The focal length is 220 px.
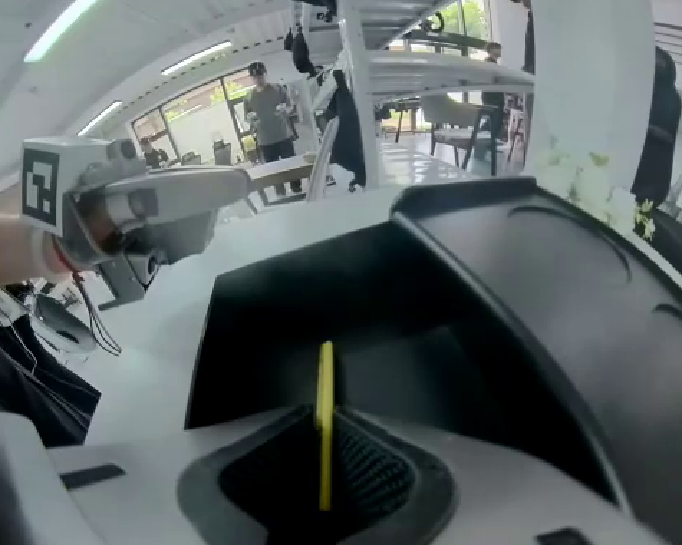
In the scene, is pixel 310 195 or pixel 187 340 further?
pixel 310 195

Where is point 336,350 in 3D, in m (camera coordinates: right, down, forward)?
(-0.003, 0.057, 0.151)

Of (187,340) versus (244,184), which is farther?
(187,340)

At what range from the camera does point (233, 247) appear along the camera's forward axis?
1.012 feet

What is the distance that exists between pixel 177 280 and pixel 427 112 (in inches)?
66.52

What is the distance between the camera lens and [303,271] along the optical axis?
0.14 meters

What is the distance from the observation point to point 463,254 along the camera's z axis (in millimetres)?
94

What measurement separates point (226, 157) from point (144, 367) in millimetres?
4704

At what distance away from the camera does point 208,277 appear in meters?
0.26

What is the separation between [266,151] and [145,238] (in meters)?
2.65

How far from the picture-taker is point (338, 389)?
12.9 cm

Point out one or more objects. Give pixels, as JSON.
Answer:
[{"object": "thin yellow utility knife", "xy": [325, 418]}, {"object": "box", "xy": [440, 333]}]

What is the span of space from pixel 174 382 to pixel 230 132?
562.9 centimetres

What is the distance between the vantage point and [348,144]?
447mm

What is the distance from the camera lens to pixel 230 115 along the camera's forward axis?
3.94 metres

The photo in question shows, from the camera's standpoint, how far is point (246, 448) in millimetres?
54

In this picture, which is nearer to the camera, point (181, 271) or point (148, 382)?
point (148, 382)

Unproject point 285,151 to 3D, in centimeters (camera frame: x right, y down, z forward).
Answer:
(-63.9, -144.5, 237.7)
